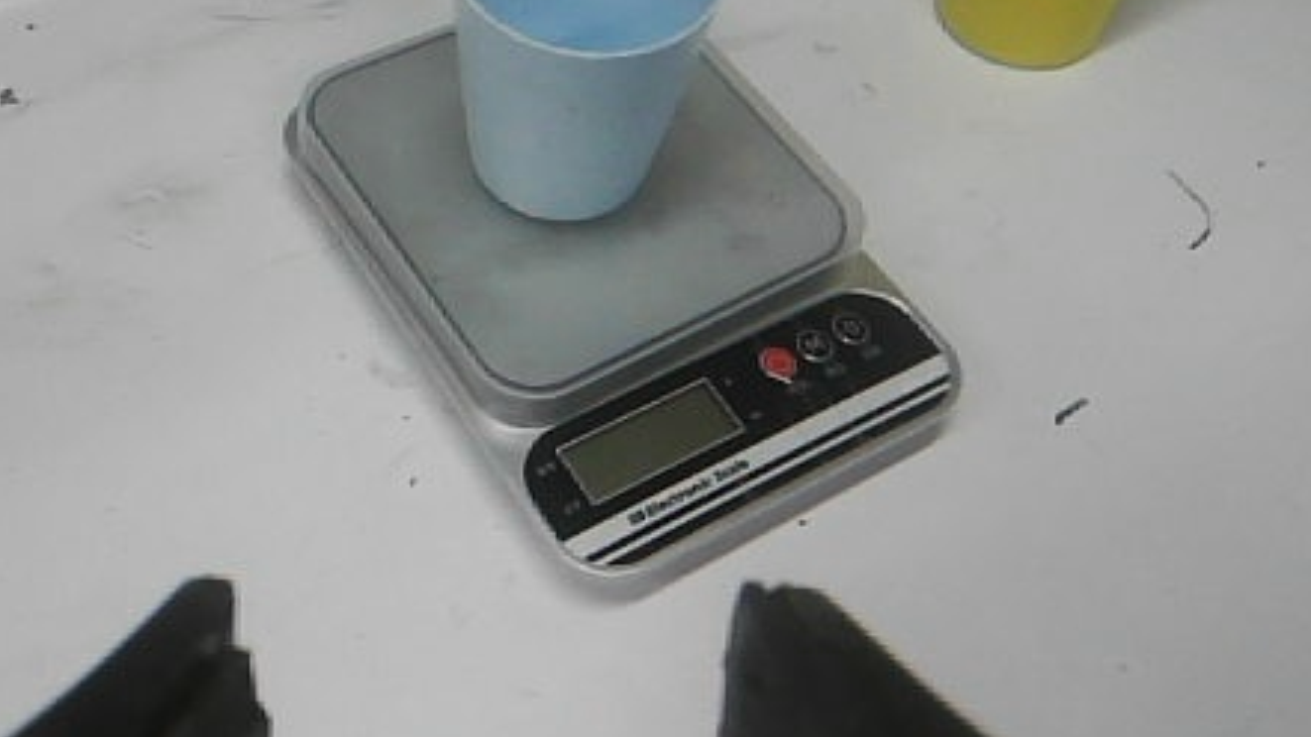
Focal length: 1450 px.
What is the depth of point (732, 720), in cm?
12.1
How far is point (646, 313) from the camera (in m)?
0.432
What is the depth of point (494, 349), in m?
0.421
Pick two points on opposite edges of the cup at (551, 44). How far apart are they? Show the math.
Actual span ≈ 6.5 cm
Edge pixels: (459, 44), (700, 44)
Span in the image = 700 - 459 = 241 px
